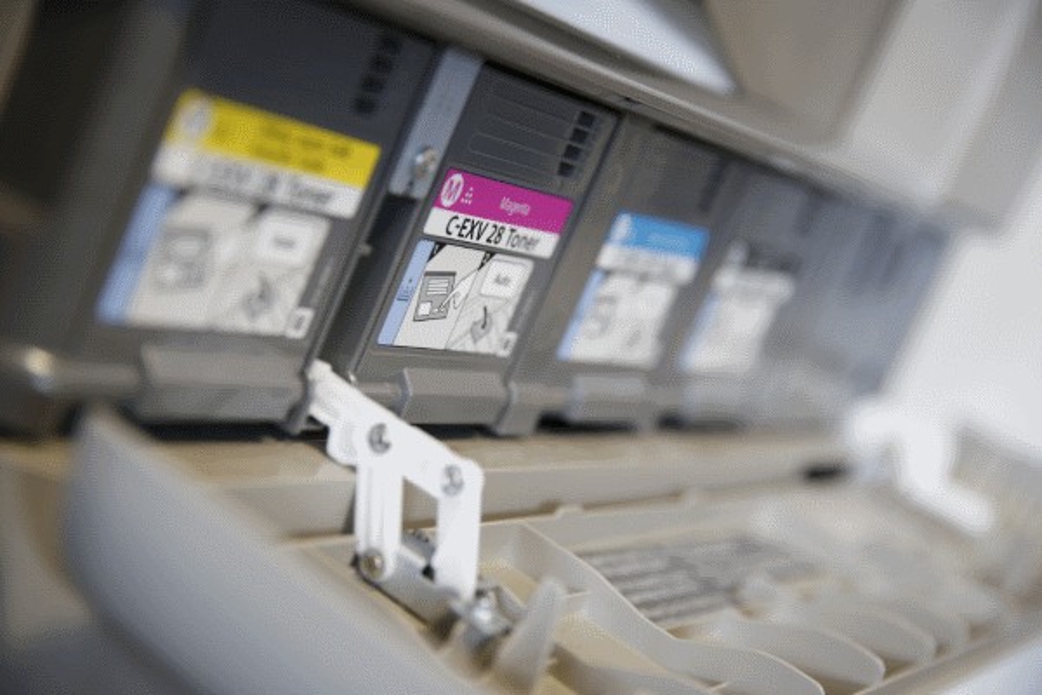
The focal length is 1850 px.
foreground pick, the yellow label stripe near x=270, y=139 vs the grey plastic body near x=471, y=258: the yellow label stripe
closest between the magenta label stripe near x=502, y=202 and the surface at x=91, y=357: the surface at x=91, y=357
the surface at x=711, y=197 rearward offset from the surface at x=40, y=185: 25.3 centimetres
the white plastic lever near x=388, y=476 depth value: 57.4 centimetres
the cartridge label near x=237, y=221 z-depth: 53.8 centimetres
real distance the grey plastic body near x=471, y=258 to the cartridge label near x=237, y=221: 10.4 centimetres
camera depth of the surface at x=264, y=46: 52.0 centimetres
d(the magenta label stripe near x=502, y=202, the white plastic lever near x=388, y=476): 10.6 centimetres
